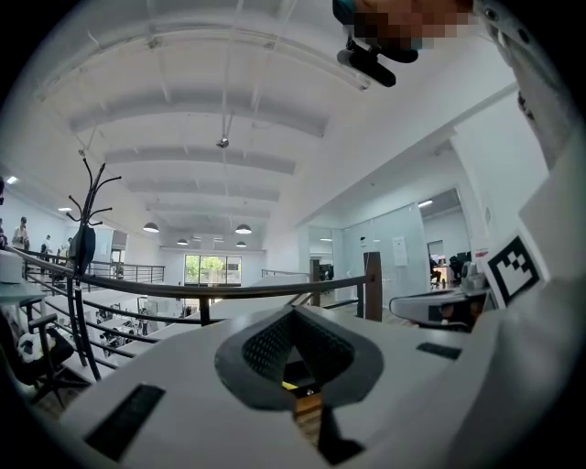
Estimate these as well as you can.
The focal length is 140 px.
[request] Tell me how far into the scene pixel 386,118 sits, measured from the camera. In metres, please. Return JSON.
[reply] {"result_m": 1.207}
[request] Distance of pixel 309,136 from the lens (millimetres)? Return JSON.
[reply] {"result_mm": 2552}
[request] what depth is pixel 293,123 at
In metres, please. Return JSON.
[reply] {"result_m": 2.315}
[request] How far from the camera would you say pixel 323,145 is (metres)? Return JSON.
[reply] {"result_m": 2.514}
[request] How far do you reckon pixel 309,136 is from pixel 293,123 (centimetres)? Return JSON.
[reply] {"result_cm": 42.6}
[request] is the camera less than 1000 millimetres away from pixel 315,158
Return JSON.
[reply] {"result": false}
